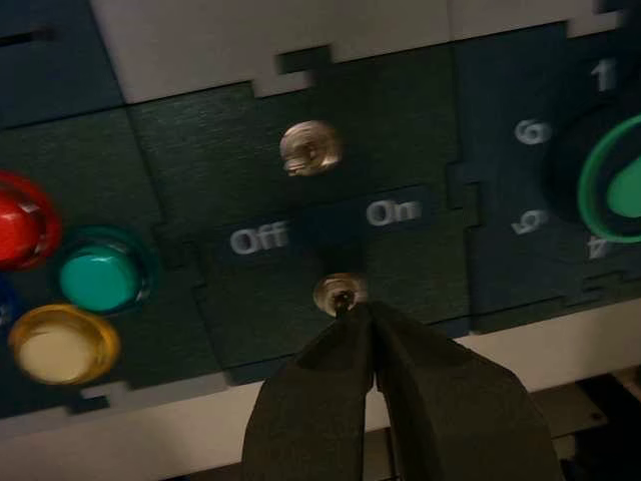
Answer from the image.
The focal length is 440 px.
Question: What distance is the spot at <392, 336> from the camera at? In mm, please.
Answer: about 112 mm

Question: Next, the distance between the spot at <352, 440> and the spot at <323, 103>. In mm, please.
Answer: about 102 mm

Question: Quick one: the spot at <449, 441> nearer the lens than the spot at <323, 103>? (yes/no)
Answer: yes

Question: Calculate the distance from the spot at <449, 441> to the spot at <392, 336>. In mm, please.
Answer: about 41 mm

